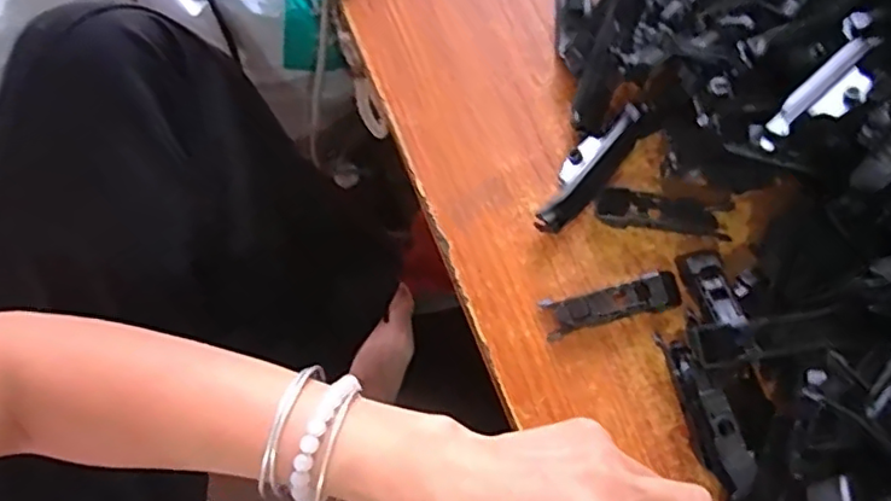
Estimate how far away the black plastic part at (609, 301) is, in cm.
33.3
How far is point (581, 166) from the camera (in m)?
0.336
